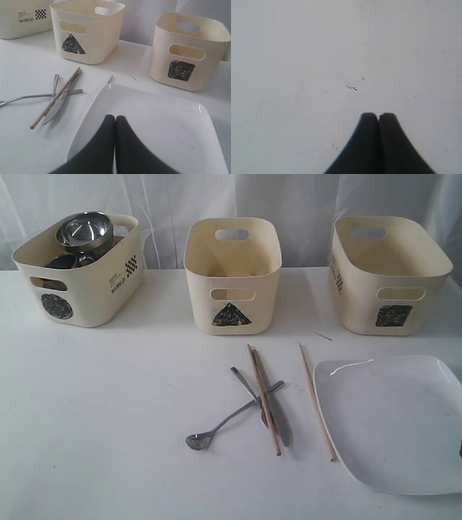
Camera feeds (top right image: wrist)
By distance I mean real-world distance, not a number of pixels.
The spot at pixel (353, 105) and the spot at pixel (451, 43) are 0.128 m apart.
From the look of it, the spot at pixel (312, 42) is 0.409 m from the camera.
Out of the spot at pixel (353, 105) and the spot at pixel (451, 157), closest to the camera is the spot at pixel (451, 157).
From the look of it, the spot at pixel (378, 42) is 0.370 m from the camera.
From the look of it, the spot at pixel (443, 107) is 0.278 m from the camera.
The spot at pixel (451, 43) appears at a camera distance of 0.333 m.
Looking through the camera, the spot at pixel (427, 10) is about 0.387 m away.
